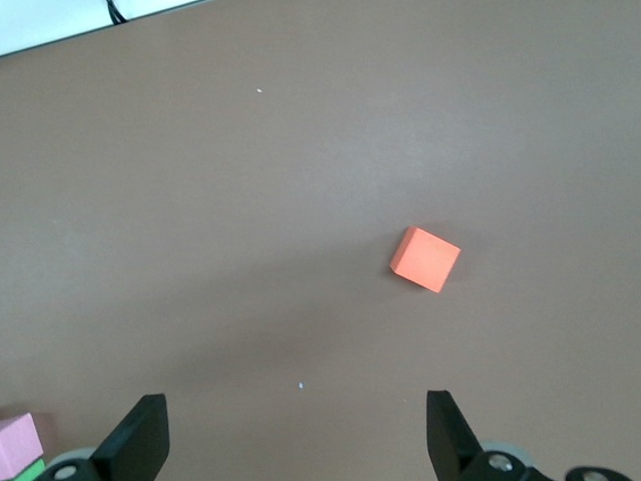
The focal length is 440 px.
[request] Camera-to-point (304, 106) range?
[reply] 58.7 cm
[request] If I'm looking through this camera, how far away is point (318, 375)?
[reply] 61.3 cm
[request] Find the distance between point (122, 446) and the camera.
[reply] 11.6 cm
